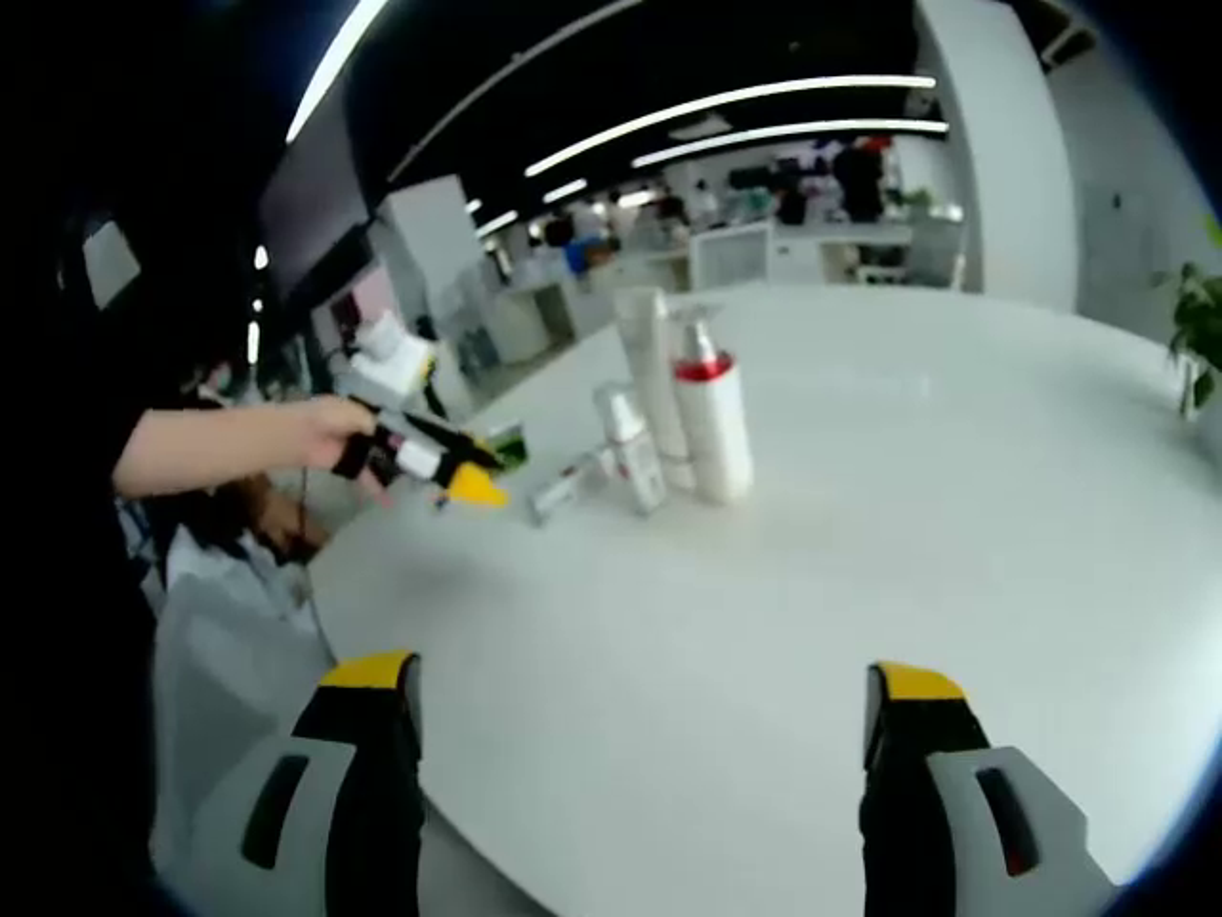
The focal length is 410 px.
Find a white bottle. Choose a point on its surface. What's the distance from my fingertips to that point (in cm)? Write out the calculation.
Where the fingertips would meet: at (670, 642), depth ~ 12.8 cm
White bottle: at (707, 371), depth ~ 27.8 cm
Forward = object depth - fingertip depth = 27.8 - 12.8 = 15.0 cm
Right of the fingertips ~ 3.9 cm
Down from the fingertips ~ -13.0 cm
Total distance = sqrt(forward**2 + right**2 + down**2) = sqrt(15.0**2 + 3.9**2 + (-13.0)**2) = 20.2 cm
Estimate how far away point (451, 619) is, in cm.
32.2
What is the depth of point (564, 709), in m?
0.230
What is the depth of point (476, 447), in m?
0.416
